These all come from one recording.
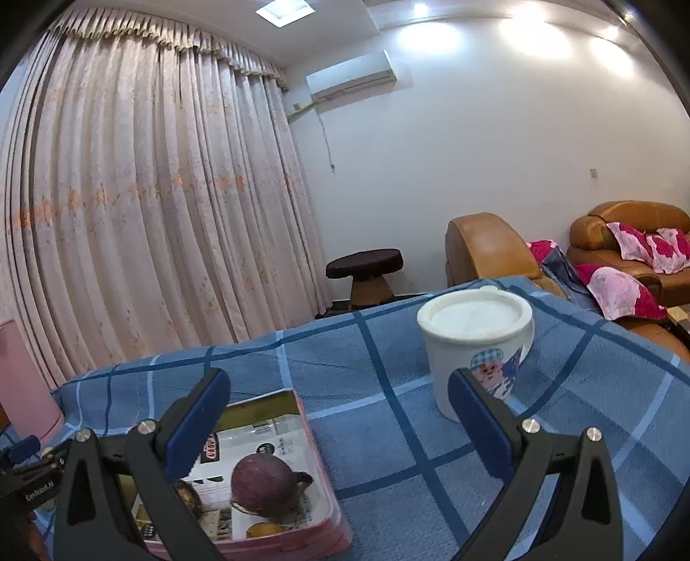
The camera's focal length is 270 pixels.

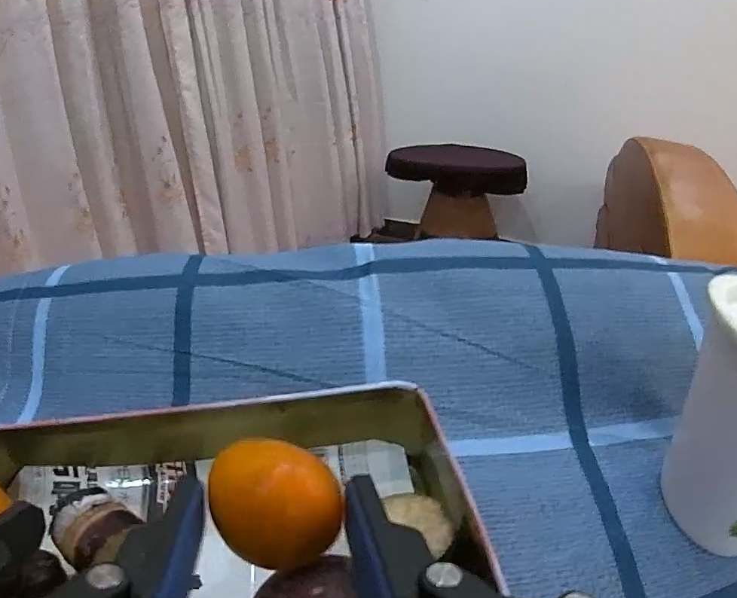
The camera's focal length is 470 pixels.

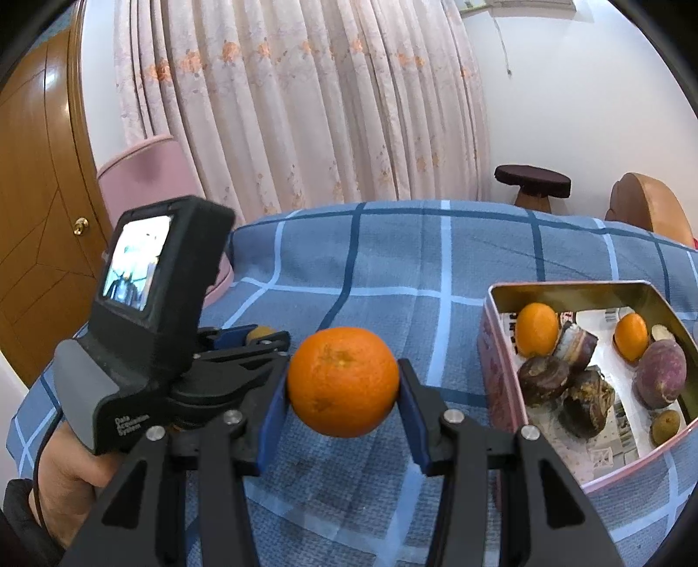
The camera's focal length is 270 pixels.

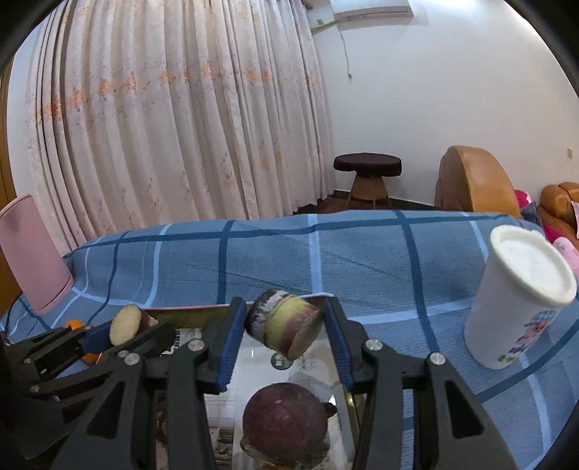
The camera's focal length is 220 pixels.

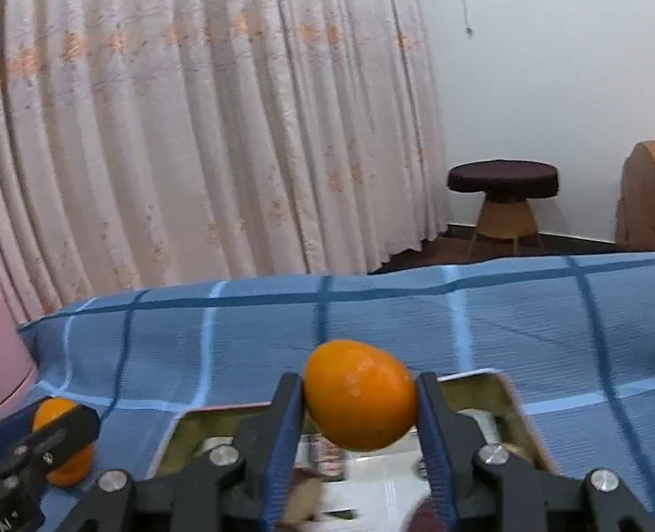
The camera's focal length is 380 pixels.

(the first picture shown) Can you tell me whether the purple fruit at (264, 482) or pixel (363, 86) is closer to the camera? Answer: purple fruit at (264, 482)
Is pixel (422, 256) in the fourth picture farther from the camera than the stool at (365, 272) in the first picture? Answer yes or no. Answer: No.
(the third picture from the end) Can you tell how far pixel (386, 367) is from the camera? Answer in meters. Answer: 0.10
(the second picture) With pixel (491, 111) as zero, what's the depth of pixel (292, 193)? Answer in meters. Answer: -0.29
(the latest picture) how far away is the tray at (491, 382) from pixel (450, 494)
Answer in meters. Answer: 0.15
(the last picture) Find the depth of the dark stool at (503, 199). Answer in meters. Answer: 1.80
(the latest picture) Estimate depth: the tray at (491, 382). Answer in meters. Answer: 0.20
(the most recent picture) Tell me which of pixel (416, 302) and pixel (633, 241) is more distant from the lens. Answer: pixel (633, 241)
